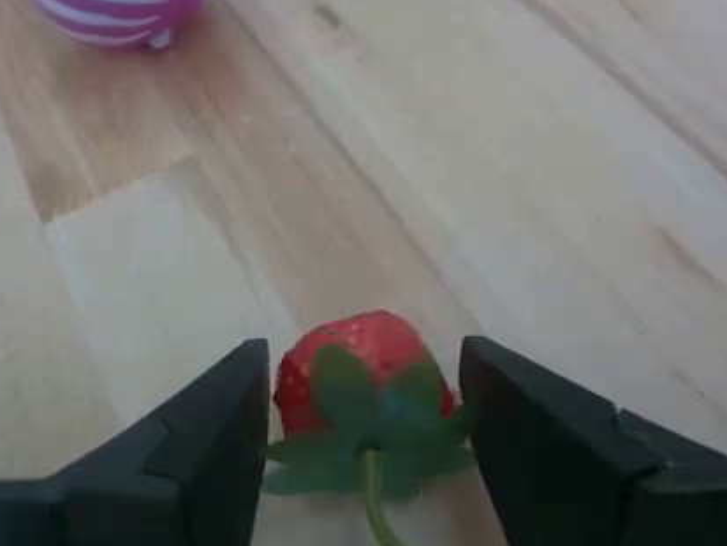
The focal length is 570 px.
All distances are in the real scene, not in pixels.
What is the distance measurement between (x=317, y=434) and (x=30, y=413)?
0.068m

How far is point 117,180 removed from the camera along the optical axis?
0.148 metres

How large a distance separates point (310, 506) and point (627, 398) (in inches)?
2.71

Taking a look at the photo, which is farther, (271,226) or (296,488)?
(271,226)

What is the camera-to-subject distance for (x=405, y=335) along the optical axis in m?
0.108

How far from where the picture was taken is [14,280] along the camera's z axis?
0.439 feet

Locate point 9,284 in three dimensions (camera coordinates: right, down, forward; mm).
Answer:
(-87, 3, 133)

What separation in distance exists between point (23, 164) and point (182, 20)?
0.061m

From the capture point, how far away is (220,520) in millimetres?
70

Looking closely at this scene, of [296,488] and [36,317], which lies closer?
[296,488]

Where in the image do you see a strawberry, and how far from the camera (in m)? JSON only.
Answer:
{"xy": [359, 379], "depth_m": 0.098}

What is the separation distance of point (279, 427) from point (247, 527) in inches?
0.90

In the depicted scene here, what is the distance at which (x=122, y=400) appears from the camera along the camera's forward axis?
12.1cm

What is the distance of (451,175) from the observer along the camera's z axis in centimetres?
15.0

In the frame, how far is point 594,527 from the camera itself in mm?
67

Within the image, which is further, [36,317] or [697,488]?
[36,317]

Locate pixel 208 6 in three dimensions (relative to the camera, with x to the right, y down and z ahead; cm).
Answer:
(-5.0, -8.7, 18.0)

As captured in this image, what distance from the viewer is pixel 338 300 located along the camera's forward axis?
133 millimetres
